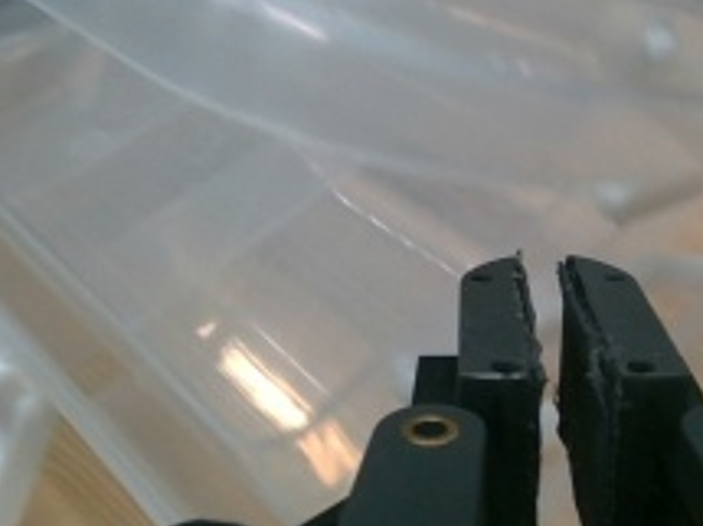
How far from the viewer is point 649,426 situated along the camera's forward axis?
7.3 centimetres

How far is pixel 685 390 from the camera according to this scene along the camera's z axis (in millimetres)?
72

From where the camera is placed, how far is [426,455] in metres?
0.067

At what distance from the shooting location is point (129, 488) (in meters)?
0.278

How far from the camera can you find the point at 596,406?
0.078 meters

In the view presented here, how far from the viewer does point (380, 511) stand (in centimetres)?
6.1

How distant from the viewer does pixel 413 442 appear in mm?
70

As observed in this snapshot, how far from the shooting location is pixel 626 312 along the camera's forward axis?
0.087 meters

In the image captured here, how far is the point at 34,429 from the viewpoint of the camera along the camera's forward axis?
0.693 ft
